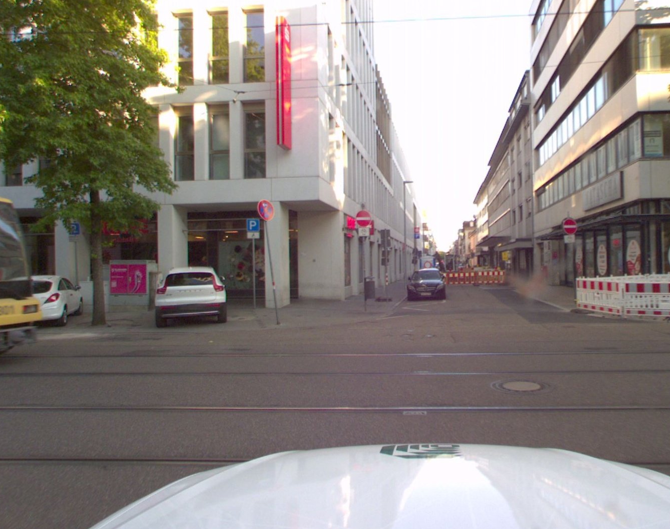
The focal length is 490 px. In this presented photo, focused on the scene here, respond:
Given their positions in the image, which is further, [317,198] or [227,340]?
[317,198]

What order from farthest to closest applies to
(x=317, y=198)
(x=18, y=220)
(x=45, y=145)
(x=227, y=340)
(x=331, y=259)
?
(x=331, y=259)
(x=317, y=198)
(x=45, y=145)
(x=227, y=340)
(x=18, y=220)

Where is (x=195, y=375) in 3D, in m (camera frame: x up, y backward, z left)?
(-1.59, -7.49, 1.95)

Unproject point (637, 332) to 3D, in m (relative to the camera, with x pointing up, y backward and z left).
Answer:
(-1.45, -9.44, -6.43)

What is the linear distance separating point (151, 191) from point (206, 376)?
10631 millimetres

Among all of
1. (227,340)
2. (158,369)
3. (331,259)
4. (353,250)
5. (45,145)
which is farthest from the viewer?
(353,250)

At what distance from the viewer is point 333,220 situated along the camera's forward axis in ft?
69.3

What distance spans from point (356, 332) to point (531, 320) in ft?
15.8

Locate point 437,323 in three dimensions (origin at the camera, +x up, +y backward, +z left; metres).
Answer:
(-1.55, -12.56, -2.75)

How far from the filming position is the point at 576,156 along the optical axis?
2309 cm

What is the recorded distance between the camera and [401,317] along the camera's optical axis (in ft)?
48.4

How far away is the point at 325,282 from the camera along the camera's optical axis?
2124cm

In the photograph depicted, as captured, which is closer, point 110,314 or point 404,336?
point 404,336

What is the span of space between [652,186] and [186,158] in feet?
61.7

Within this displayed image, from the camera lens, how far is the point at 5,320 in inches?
346

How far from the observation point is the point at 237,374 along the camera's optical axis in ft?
24.6

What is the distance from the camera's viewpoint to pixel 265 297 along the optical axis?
22059mm

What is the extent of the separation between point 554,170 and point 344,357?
24798mm

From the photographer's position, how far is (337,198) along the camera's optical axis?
20.7 meters

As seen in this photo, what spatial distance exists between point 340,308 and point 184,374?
1066cm

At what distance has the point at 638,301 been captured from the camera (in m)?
14.0

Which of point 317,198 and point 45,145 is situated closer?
point 45,145

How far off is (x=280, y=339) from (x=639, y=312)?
377 inches
